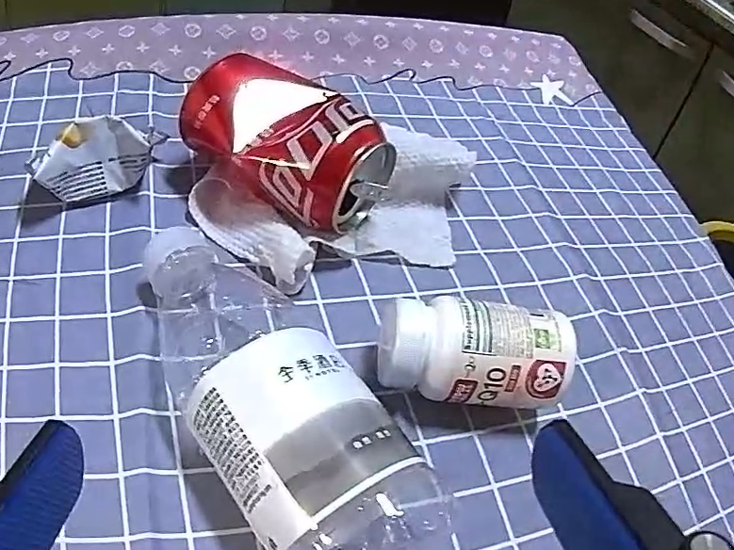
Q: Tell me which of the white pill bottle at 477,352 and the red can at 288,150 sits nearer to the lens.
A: the white pill bottle
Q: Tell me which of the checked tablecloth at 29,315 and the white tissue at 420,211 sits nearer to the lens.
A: the checked tablecloth
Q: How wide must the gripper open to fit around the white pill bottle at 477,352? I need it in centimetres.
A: 5 centimetres
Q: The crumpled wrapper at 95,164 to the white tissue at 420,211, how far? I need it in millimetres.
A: 193 millimetres
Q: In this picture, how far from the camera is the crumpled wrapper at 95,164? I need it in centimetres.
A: 31 centimetres
